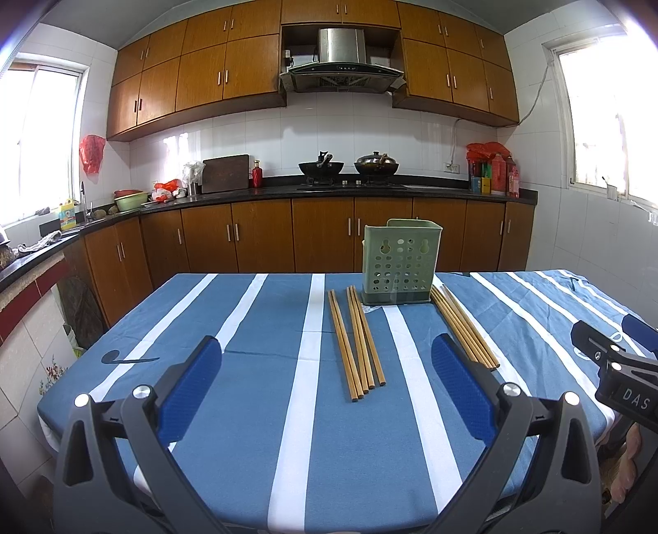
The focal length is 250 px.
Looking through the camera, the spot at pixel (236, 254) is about 154.4 cm away.
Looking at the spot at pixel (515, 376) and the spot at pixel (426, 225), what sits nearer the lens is the spot at pixel (515, 376).
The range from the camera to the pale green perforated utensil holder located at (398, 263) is 40.9 cm.
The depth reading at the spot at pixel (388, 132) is 182.0 cm.
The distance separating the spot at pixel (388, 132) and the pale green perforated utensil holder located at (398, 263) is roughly 182.7 cm.
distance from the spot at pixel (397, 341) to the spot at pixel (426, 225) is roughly 21.9 cm
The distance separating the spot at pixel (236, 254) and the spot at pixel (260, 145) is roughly 94.0 cm.
